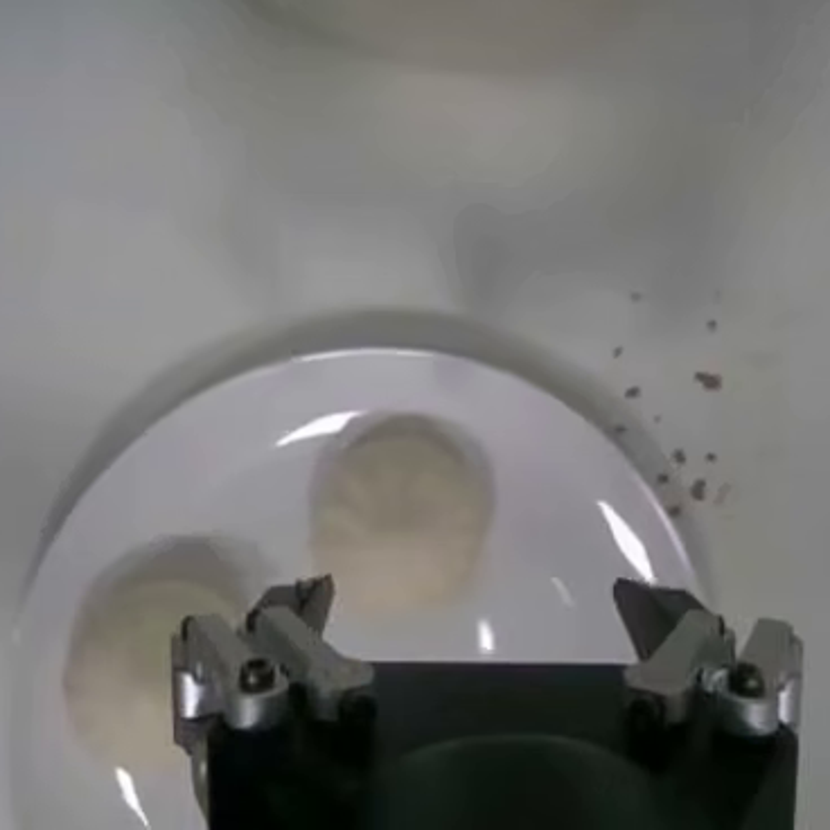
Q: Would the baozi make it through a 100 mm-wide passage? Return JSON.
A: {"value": true}
